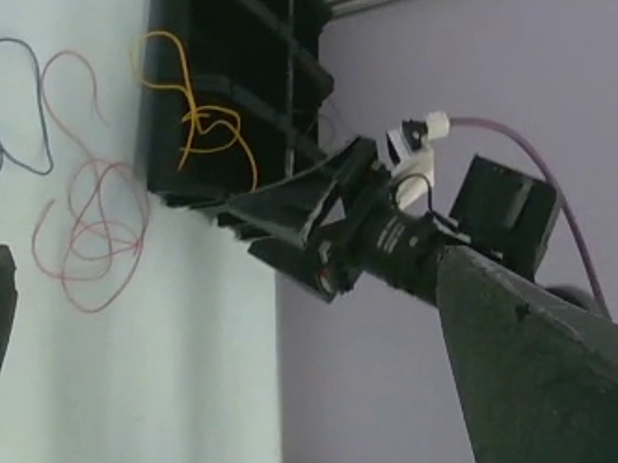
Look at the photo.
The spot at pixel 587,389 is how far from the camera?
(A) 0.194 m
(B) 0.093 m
(B)
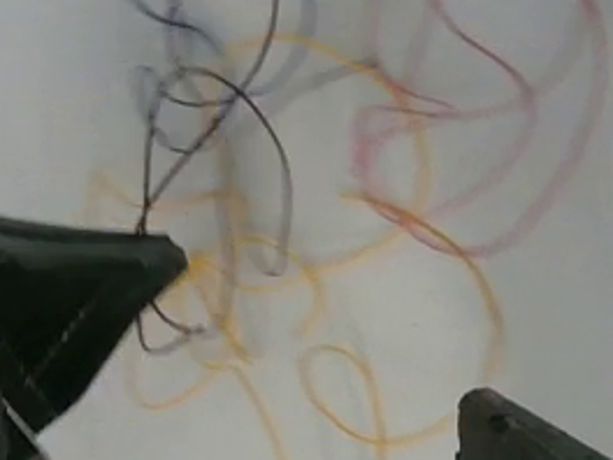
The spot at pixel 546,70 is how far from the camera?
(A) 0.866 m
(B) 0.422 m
(B)
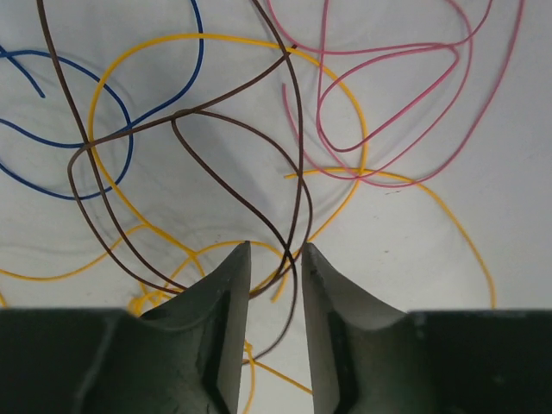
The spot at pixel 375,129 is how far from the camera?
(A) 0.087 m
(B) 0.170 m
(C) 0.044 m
(B)
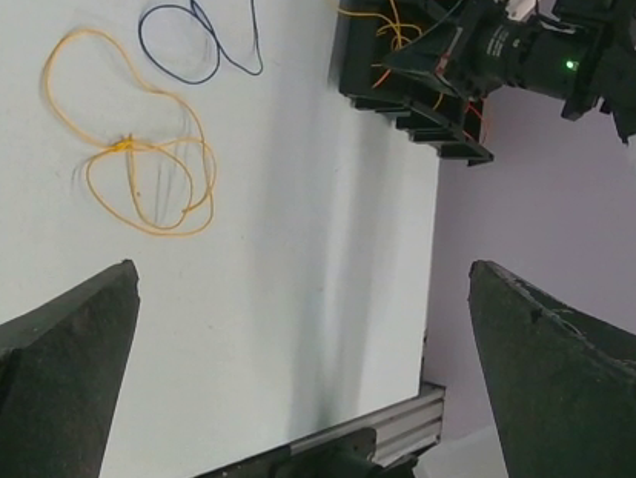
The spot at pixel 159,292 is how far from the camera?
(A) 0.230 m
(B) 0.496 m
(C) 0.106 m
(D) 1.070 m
(B)
